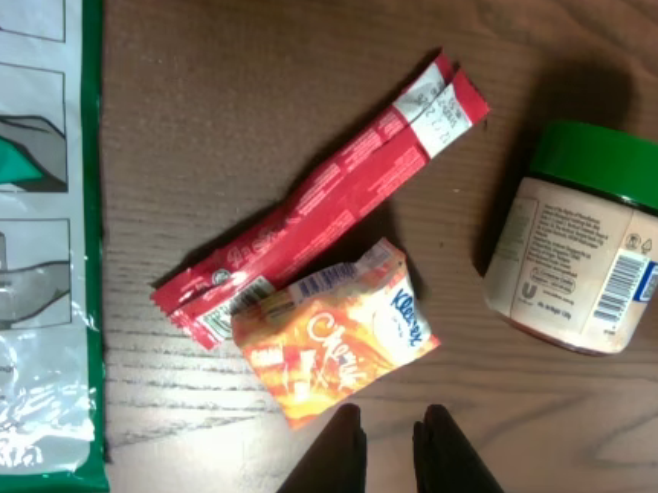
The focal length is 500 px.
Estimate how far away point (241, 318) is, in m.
0.19
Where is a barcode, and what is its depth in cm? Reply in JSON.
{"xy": [629, 267], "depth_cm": 18.7}
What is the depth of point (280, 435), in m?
0.24
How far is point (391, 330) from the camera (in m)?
0.20
